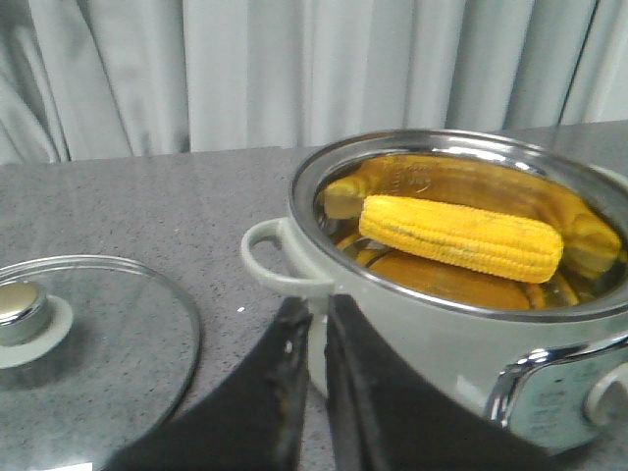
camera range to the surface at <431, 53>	27.8 inches
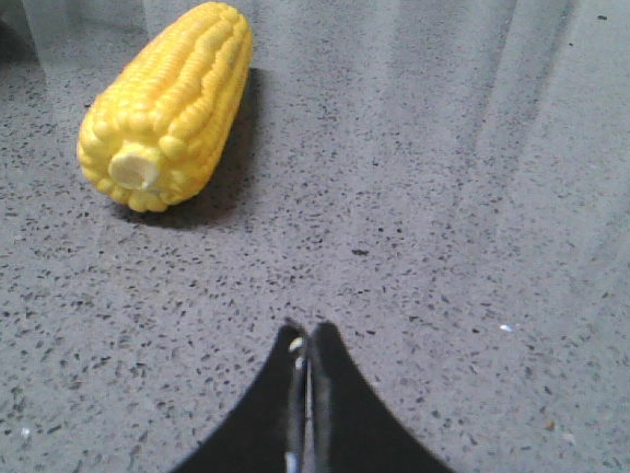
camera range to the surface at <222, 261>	7.6 inches
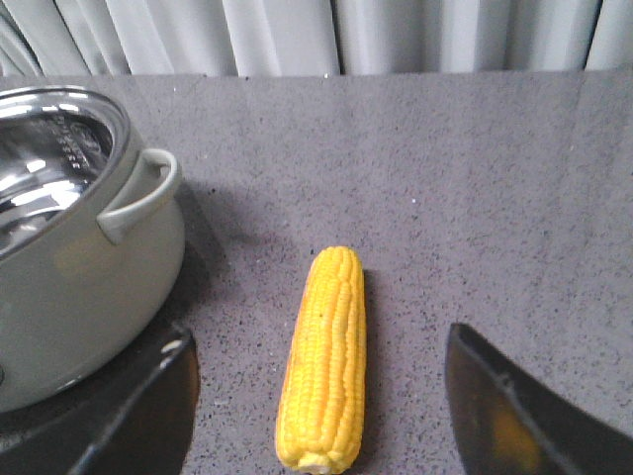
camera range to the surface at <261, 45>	25.6 inches
